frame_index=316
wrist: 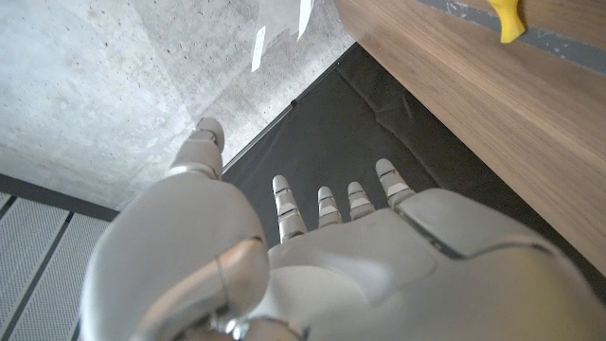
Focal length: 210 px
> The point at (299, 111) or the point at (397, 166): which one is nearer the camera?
point at (397, 166)
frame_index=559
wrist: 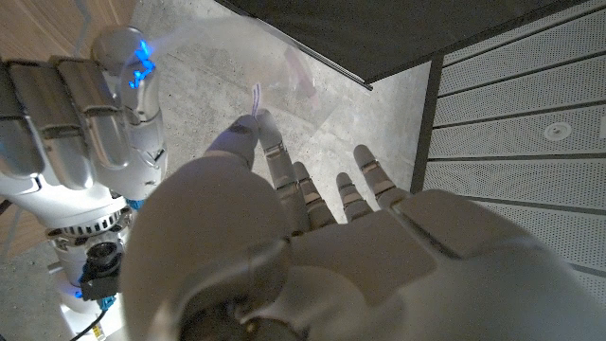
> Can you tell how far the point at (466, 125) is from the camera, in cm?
117.7
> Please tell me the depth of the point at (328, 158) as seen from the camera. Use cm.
104.6
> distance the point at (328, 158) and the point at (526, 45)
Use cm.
109.9
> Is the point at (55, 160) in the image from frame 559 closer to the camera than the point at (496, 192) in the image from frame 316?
yep
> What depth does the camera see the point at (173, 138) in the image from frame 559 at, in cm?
74.9
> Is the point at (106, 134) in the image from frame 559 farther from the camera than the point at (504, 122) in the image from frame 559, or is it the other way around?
point at (504, 122) in the image from frame 559
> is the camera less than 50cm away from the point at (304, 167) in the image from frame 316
nope
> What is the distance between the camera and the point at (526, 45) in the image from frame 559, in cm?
103.6
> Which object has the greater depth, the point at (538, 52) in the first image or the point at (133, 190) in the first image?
point at (133, 190) in the first image
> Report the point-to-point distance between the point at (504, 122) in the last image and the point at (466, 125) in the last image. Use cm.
15.9
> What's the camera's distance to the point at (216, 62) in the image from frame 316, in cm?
86.1
